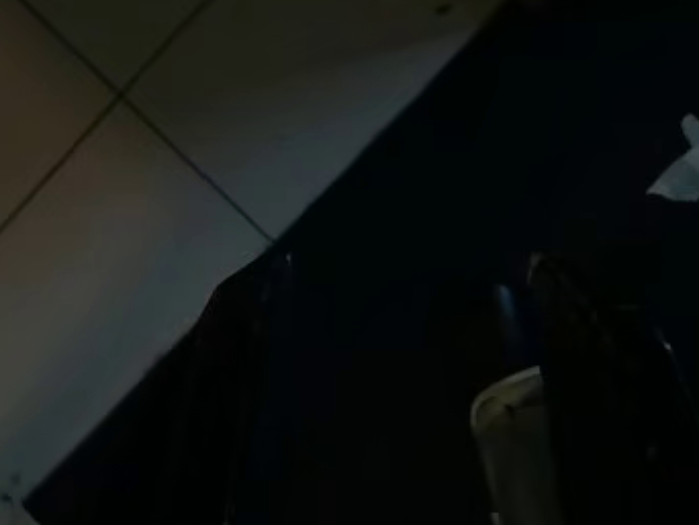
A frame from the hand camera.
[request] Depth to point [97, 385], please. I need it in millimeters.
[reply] 671
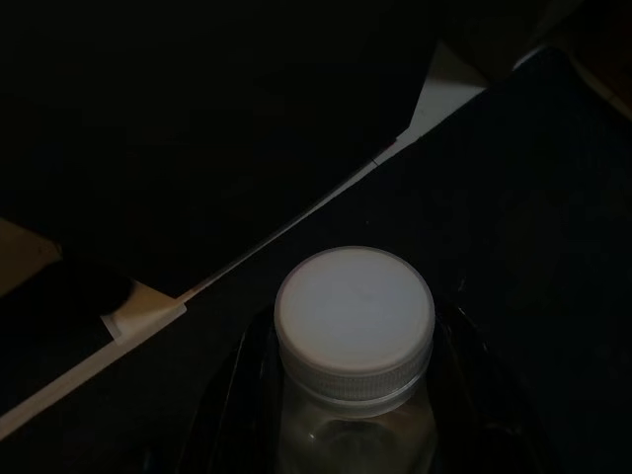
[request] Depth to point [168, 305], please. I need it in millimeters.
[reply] 637
